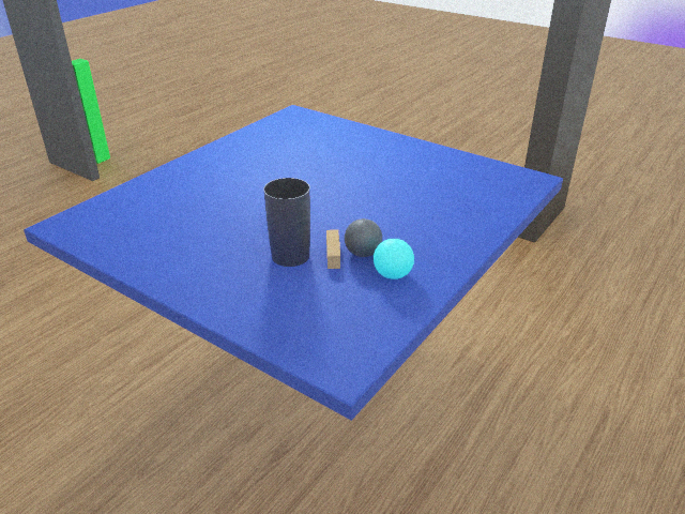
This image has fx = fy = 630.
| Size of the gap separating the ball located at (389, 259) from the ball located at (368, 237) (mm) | 14 mm |
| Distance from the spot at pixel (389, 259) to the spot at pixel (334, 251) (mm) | 109 mm |
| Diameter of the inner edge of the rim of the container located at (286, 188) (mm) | 73 mm |
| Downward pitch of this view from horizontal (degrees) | 34° |
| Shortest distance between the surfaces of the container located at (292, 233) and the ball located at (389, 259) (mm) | 116 mm |
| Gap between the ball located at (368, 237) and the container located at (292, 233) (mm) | 59 mm |
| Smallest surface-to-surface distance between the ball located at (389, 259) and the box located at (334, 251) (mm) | 57 mm |
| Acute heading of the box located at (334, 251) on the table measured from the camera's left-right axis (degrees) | 88° |
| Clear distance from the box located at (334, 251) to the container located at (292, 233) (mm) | 29 mm |
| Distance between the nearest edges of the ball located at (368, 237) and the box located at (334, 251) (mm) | 9 mm |
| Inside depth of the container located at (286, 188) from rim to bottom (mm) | 130 mm |
